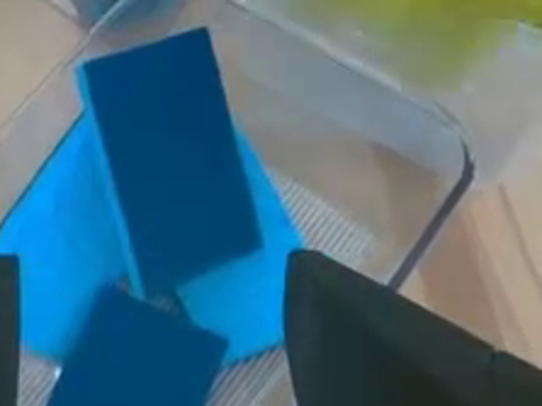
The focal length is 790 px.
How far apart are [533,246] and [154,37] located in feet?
0.710

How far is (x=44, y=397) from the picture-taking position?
0.367 meters

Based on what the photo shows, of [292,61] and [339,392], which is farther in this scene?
[292,61]

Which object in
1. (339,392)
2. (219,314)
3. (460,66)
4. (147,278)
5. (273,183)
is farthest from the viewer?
(273,183)

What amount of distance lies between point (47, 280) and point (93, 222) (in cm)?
3.4

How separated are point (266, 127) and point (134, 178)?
0.111 m

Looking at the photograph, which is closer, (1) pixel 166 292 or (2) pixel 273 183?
(1) pixel 166 292

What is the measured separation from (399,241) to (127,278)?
13.2cm

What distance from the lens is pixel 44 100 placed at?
425 mm

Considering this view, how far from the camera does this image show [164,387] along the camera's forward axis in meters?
0.346

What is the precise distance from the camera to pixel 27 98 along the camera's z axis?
0.425m

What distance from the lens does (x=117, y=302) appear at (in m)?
0.356

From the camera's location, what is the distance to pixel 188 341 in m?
0.351

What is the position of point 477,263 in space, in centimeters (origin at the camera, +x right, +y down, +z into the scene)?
(9.2, 2.7, 40.3)

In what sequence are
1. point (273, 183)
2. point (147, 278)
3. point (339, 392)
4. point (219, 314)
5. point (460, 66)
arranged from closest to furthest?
point (339, 392) → point (460, 66) → point (147, 278) → point (219, 314) → point (273, 183)

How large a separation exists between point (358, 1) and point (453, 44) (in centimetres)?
3.5

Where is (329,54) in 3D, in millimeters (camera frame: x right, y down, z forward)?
(21, -58, 320)

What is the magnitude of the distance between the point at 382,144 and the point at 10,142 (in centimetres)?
19.5

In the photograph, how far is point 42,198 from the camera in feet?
1.097

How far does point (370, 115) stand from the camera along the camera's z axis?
16.80 inches

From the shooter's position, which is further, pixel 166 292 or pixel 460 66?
pixel 166 292

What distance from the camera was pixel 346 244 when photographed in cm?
40.1

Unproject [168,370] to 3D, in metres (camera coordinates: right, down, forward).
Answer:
(-0.045, 0.073, 0.348)
